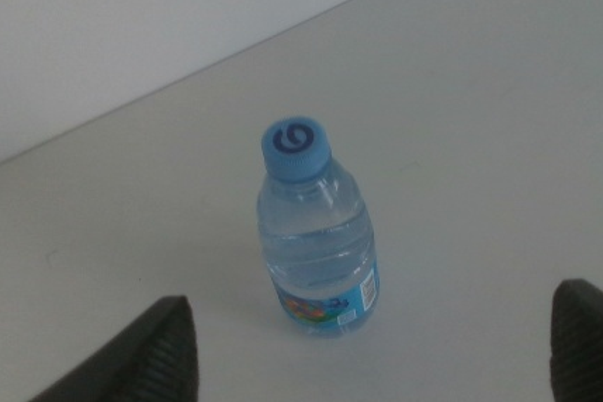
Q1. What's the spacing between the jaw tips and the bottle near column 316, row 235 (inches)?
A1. 8.2 in.

